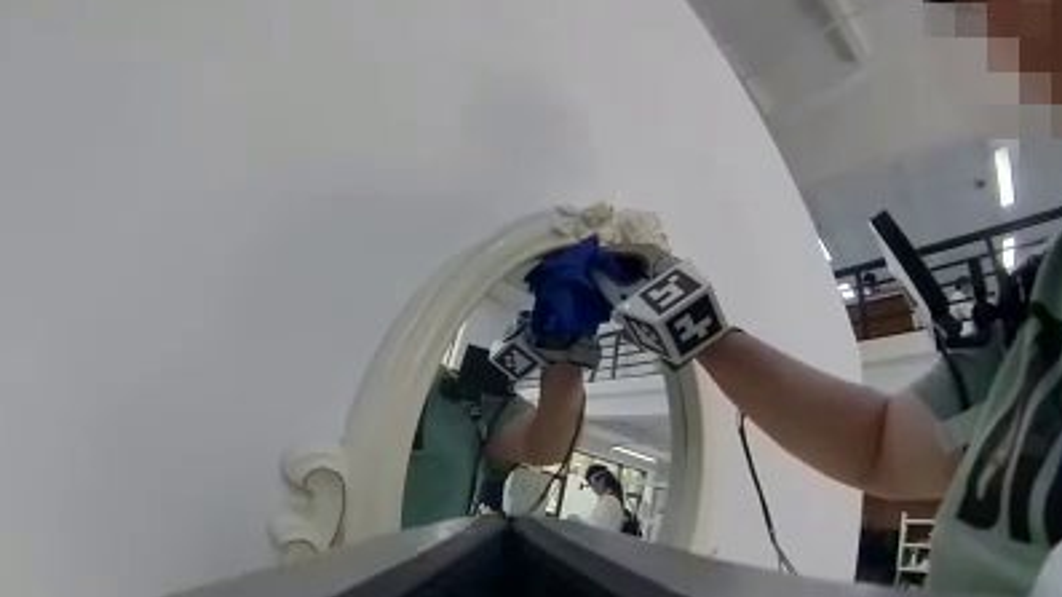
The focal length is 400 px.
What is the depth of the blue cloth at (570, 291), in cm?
51.3
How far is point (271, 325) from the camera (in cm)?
32.0
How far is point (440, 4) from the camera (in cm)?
50.8
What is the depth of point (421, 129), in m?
0.441
